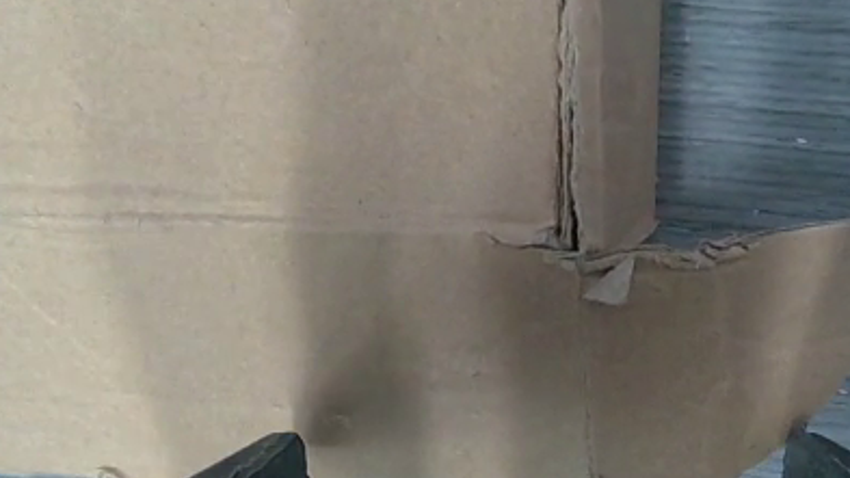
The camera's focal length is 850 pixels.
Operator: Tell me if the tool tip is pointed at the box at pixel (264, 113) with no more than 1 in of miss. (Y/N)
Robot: N.
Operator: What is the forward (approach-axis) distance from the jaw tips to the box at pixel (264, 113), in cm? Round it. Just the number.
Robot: 3
